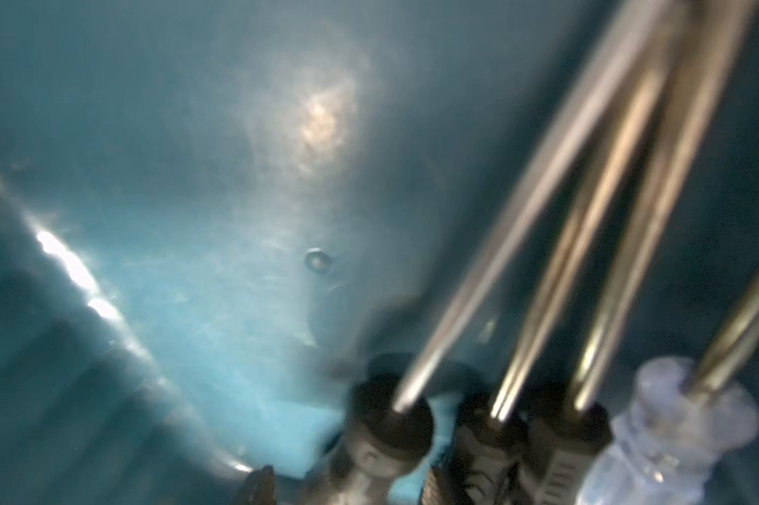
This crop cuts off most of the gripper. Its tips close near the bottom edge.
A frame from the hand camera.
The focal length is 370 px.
### How long is a straight line from the fingertips to the screwdriver @ (353, 492)? I need it in metres.
0.002 m

